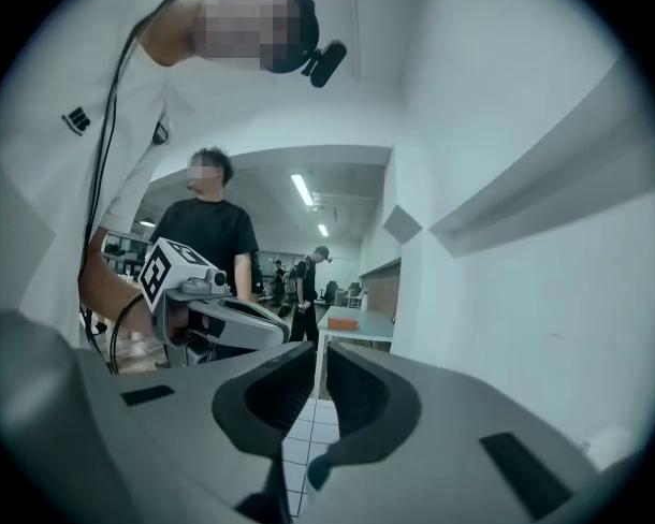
I wonder if the surface at (323, 119) is further away from the camera than the surface at (256, 328). Answer yes or no. Yes.
How far back is the surface at (432, 132) relative to the surface at (470, 284), as seen by the camera? [mm] A rough figure will do. 97 millimeters.
What's the camera depth reading for the surface at (349, 370)? [mm] A rough figure will do. 82 millimeters.
Find the distance between the surface at (413, 249) and the camera. [mm] A rough figure will do. 986 millimeters.
depth from camera for the surface at (351, 398)
[mm] A rough figure will do. 78 millimeters.
How far off is the surface at (323, 119) from the surface at (351, 398)? [mm] A rough figure will do. 1690 millimeters.
